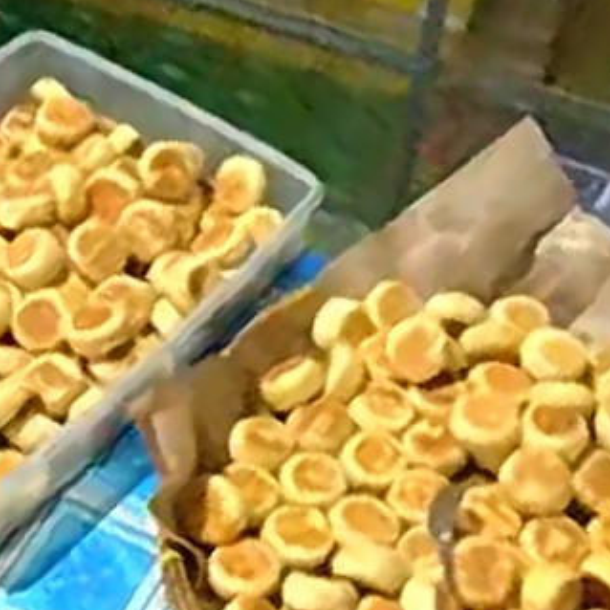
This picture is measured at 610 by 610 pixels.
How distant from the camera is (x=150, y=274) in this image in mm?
864

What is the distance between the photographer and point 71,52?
97.9 centimetres

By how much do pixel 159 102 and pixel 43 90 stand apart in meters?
0.087

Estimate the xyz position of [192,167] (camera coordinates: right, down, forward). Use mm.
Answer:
(-79, -95, 907)

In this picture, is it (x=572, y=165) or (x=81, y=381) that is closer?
(x=81, y=381)

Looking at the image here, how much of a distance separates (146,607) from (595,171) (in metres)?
1.101

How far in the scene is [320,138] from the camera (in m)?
1.757

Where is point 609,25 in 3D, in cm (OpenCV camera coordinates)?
(33.5, -30.8, 149.6)

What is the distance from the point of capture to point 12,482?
737 millimetres

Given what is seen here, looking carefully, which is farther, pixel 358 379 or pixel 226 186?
pixel 226 186

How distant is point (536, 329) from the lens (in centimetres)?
85.0

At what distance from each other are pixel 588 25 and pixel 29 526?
97.9 cm

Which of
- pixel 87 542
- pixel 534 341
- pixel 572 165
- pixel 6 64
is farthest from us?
pixel 572 165

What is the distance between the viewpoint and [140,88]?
3.187 feet

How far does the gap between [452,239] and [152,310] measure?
217 mm

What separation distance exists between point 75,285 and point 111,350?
0.049m

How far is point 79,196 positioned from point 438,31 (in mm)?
490

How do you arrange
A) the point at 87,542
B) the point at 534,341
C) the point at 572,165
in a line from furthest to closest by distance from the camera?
the point at 572,165
the point at 534,341
the point at 87,542

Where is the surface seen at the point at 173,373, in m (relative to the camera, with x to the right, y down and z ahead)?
(-0.082, 0.043, 0.807)

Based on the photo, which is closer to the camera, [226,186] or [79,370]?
[79,370]

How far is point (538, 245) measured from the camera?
0.904 meters

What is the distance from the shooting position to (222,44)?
171.8 centimetres

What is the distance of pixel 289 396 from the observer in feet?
2.662
